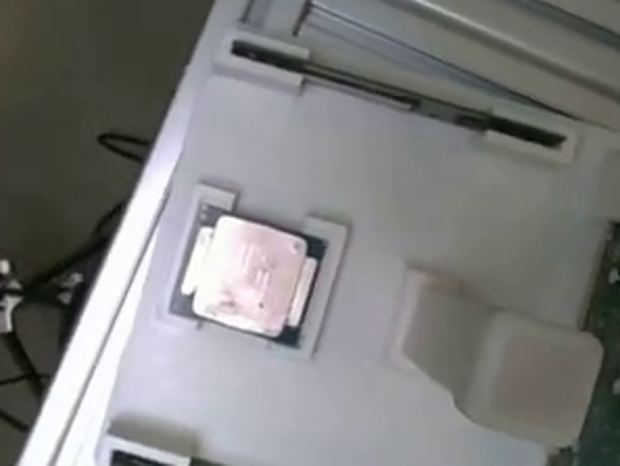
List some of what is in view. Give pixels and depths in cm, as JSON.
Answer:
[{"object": "square silver processor chip", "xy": [247, 270], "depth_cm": 32.9}, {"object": "white holder tray", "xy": [451, 212], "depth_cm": 34.6}]

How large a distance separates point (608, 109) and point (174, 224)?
0.19 meters

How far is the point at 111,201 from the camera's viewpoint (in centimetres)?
118.1

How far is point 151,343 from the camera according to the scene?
34.0cm

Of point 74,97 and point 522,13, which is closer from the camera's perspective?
point 522,13

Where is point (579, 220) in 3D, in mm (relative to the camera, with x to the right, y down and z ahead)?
(110, -5, 349)

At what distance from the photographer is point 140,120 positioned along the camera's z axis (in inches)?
46.72

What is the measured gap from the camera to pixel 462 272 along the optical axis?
346 millimetres

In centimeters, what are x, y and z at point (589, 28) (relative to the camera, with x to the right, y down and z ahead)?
(11.9, -8.8, 36.3)

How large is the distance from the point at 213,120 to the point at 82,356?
4.54 inches

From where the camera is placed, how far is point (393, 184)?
0.34 m

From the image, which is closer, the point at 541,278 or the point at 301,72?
the point at 301,72

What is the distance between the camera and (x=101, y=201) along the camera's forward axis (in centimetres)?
118.1

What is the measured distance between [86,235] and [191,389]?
88.6 centimetres

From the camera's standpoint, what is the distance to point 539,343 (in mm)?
203

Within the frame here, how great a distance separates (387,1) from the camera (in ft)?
1.17

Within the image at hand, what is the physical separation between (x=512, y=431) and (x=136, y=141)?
3.440ft

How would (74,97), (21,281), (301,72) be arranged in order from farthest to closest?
(74,97)
(21,281)
(301,72)
